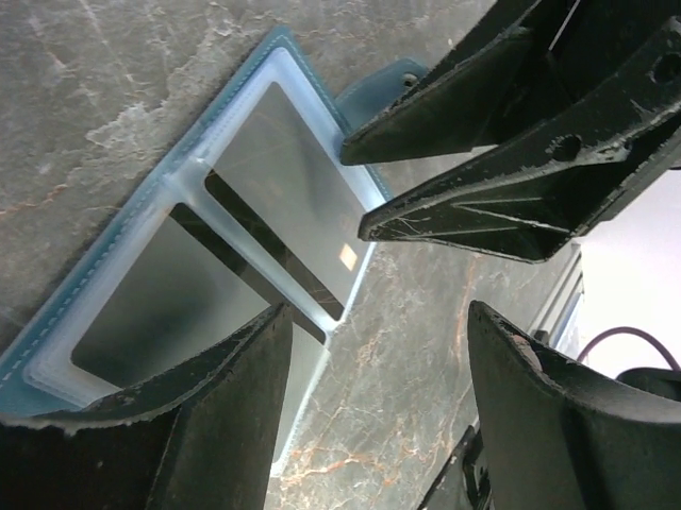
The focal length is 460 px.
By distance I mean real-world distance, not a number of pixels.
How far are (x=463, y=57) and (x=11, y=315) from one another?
0.16 m

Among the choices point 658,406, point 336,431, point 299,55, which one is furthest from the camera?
point 336,431

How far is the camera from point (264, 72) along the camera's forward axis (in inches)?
6.54

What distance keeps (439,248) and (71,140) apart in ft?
0.70

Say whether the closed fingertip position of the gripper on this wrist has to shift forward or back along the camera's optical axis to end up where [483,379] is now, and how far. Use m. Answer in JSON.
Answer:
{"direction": "back", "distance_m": 0.029}

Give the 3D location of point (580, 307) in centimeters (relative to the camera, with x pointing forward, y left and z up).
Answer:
(61.3, -33.6, -7.4)

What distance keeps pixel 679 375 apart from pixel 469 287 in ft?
0.58

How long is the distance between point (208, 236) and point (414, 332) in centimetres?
15.8

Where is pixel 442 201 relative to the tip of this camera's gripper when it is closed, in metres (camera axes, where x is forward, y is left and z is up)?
(0.016, -0.025, 0.039)

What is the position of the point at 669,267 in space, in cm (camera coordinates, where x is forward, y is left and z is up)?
(55.0, -42.3, -1.6)

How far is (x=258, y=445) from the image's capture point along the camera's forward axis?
0.11m

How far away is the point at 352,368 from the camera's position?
228mm

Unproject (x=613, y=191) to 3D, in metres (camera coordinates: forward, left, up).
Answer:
(0.150, -0.094, 0.022)

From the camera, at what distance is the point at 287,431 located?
17.5 centimetres

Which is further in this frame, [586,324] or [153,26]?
[586,324]

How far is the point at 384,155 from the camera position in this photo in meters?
0.20

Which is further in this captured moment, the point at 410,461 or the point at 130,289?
the point at 410,461

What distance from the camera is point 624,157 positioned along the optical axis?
0.14m

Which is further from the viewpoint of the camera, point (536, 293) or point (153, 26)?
point (536, 293)

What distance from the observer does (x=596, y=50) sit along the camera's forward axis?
152 mm

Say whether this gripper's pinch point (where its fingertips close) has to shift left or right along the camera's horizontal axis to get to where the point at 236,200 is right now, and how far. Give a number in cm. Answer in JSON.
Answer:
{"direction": "left", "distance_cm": 4.7}

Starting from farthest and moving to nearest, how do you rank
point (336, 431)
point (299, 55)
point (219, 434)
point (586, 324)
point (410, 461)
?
point (586, 324)
point (410, 461)
point (336, 431)
point (299, 55)
point (219, 434)

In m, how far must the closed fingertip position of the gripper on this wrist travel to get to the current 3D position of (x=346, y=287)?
0.06

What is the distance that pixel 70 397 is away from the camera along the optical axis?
0.396 ft

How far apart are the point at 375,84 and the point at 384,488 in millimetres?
217

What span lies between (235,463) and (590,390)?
69 mm

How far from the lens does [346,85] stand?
0.22m
